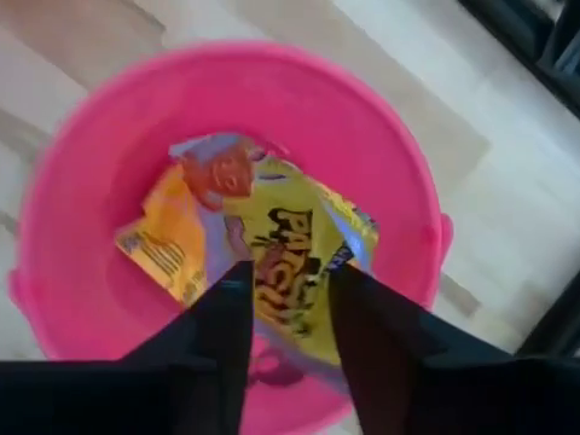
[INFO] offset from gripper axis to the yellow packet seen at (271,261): 8 mm left, then 5 mm up
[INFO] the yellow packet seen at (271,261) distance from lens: 111 mm
